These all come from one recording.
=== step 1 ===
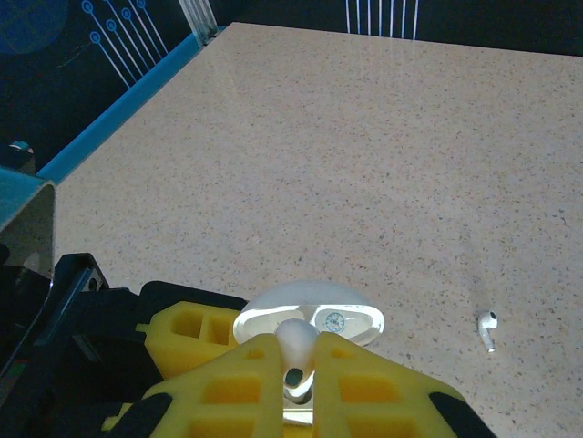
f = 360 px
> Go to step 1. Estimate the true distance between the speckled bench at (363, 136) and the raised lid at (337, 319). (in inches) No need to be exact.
15 inches.
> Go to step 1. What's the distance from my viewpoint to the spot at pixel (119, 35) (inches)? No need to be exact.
24 inches.
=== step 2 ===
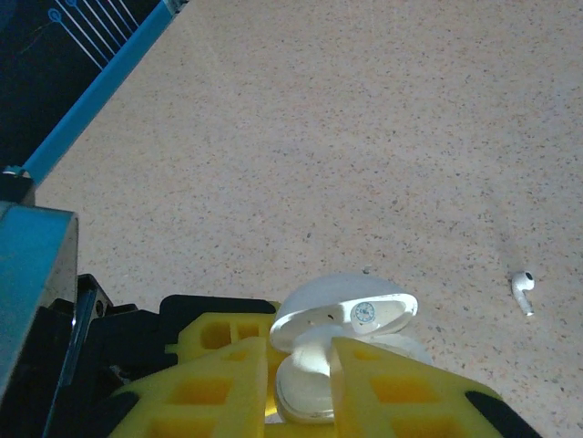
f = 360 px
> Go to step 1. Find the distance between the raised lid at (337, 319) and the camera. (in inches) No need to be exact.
4 inches.
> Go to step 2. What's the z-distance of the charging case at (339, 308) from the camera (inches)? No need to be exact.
4 inches.
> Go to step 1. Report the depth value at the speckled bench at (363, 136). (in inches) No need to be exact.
18 inches.
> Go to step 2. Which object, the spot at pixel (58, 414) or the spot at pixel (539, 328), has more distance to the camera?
The spot at pixel (539, 328).
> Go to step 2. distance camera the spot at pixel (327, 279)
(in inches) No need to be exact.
4 inches.
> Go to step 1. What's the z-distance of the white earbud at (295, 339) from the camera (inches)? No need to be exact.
3 inches.
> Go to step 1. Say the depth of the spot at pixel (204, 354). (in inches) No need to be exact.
4 inches.
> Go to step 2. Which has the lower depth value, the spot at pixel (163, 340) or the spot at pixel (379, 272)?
The spot at pixel (163, 340).
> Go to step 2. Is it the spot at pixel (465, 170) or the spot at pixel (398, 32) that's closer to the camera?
The spot at pixel (465, 170).
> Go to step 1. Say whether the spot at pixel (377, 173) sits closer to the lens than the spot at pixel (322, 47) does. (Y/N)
Y.
